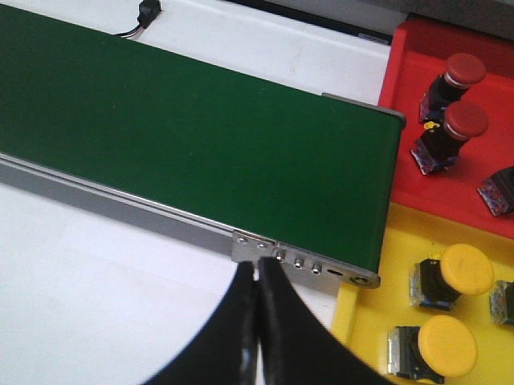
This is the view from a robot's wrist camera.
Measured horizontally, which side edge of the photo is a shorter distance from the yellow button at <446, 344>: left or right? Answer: Right
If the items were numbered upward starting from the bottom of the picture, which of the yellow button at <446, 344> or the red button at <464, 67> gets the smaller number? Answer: The yellow button
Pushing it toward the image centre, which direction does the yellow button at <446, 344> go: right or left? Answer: Left
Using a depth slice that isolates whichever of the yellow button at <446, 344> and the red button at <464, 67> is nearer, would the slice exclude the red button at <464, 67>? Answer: Yes
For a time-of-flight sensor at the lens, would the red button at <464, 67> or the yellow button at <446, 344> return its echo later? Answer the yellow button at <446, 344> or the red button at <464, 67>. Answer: The red button
